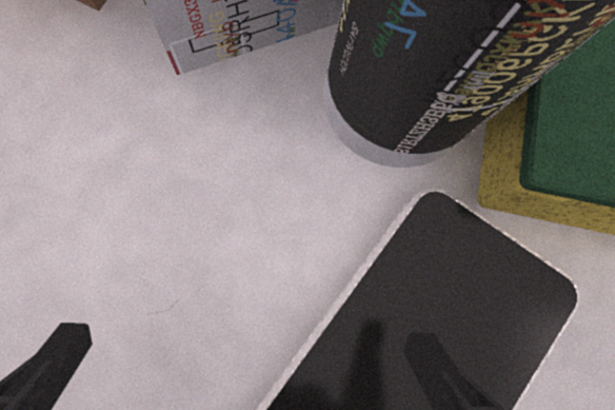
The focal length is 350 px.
For the fingertips to be even with the phone at (362, 382), the arm must advance 1 cm.
To line the gripper up with the sponge at (577, 137) in its own frame, it must move 5 cm up.
In the pointing direction, the distance still to close between the jaws and the sponge at (577, 137) is 4 cm.
Measured at the fingertips, my distance to the point at (411, 192) is 9 cm.
The gripper's remaining advance to be level with the point at (65, 143) is 8 cm.
